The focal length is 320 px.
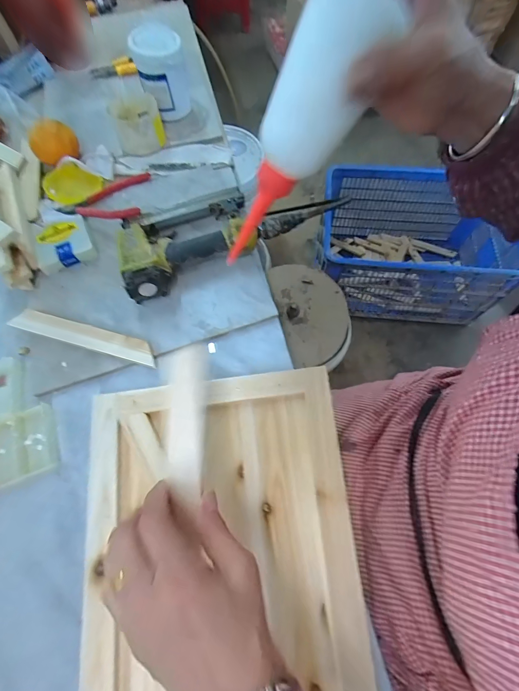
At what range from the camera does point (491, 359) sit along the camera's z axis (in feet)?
0.72

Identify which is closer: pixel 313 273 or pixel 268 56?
pixel 313 273

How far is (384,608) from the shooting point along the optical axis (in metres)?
0.29

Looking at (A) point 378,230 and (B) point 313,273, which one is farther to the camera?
(A) point 378,230

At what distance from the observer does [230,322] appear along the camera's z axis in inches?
15.46

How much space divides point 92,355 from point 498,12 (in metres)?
2.16

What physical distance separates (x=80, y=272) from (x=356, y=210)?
1077mm

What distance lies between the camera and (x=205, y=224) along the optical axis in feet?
1.52

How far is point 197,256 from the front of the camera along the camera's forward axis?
1.312ft

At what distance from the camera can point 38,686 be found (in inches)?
10.59

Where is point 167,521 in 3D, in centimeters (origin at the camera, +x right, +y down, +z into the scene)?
(-5.9, 11.2, 20.2)

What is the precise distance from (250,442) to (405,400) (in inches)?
7.34

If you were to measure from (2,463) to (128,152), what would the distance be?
1.588 feet

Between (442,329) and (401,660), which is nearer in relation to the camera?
(401,660)

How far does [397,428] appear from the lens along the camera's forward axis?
0.34m

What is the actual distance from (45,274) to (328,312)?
64.6 cm

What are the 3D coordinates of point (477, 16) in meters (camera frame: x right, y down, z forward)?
(0.956, -1.442, 1.389)

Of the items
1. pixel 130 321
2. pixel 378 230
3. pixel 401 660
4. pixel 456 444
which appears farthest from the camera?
pixel 378 230

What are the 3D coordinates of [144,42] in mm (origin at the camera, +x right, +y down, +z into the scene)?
(-175, -462, 483)

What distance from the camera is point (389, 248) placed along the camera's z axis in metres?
1.26

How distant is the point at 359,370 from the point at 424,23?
0.97 metres

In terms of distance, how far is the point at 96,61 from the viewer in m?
0.72

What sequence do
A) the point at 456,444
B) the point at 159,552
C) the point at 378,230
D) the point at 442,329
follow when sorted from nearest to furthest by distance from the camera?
the point at 159,552, the point at 456,444, the point at 442,329, the point at 378,230
